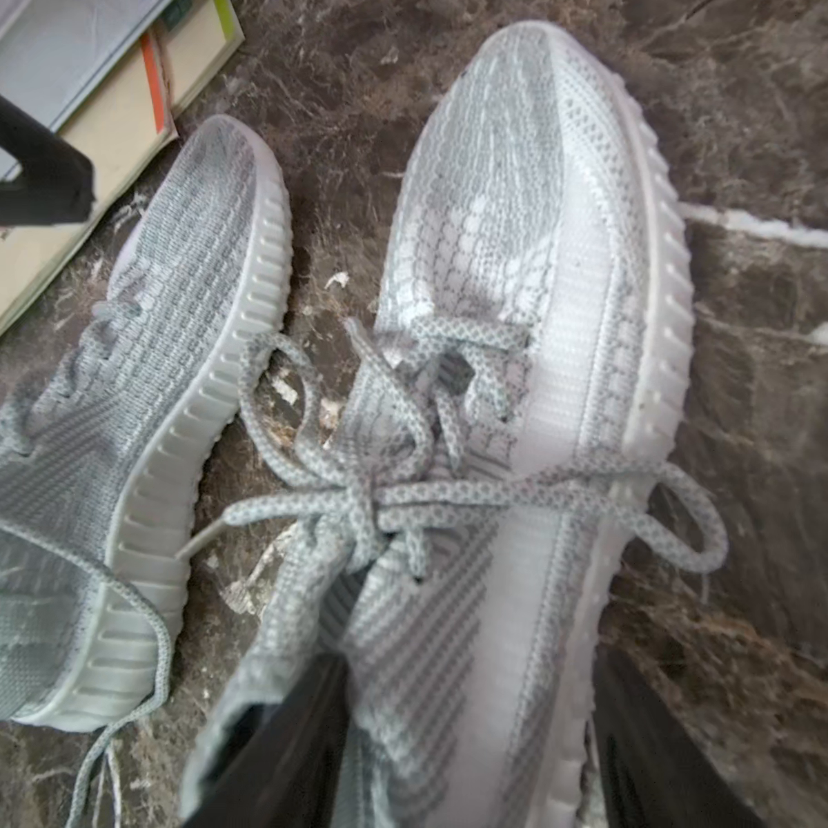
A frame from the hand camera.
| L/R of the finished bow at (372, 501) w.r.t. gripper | left |
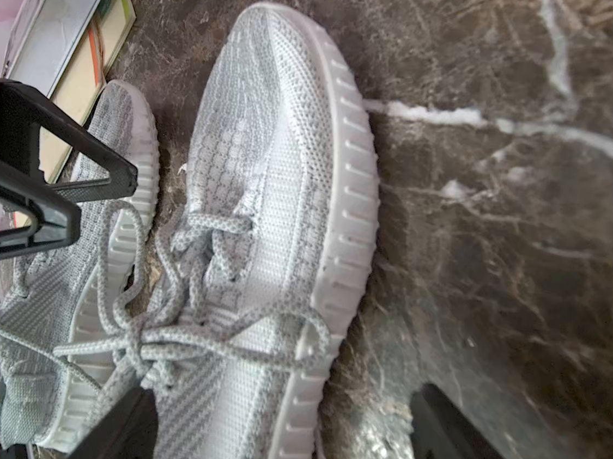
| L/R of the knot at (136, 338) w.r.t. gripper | left |
